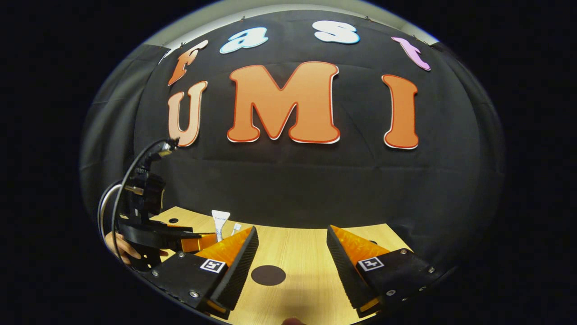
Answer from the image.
1. Which would the camera see as farther away: the coaster at (268, 275) or the point at (345, 139)?
point at (345, 139)
2. From this vantage point, how far off is the point at (309, 231)? (in cm)
51.2
3. Depth of the point at (390, 201) from the viewer? (in cm)
43.6
4. How far do you reckon the coaster at (268, 275) is from the point at (345, 139)? (in cm)
49.0
5. Looking at this photo, what's the depth of the point at (356, 134)? (in cm)
39.0
